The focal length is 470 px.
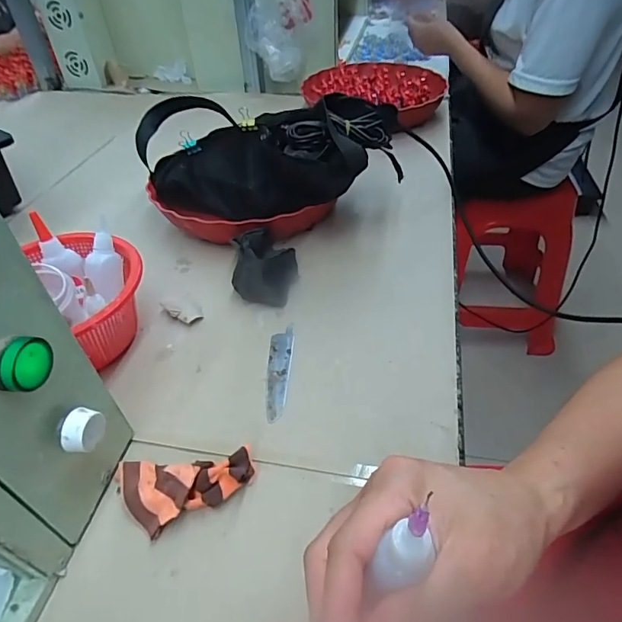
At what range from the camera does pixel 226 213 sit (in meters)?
0.58

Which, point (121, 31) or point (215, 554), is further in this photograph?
point (121, 31)

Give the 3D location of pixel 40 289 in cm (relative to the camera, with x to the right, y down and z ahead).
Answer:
(-14.8, -1.2, 25.7)

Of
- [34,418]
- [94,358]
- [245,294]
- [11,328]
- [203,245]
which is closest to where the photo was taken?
[11,328]

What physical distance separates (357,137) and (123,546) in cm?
42.5

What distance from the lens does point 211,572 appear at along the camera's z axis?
0.30 m

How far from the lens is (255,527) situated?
1.039ft

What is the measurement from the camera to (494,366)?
1.30 meters

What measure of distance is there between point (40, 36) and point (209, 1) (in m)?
0.35

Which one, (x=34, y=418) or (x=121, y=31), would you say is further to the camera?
(x=121, y=31)

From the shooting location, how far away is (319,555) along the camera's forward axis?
0.22m

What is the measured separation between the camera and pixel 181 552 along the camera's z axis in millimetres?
308

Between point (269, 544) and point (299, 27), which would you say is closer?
point (269, 544)

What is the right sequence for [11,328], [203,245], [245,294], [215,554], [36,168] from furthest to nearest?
[36,168]
[203,245]
[245,294]
[215,554]
[11,328]

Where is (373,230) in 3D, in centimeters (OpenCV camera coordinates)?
(7.6, -10.0, 56.9)

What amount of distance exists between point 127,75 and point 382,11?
0.73m

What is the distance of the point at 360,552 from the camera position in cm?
19.6

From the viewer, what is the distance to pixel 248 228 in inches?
19.60

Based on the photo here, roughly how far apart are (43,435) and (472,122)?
39.20 inches

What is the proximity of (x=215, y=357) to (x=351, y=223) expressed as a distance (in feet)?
0.83

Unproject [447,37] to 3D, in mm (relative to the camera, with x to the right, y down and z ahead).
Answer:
(269, -538, 893)

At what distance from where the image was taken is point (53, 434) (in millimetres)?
286

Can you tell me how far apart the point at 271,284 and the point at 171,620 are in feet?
0.92
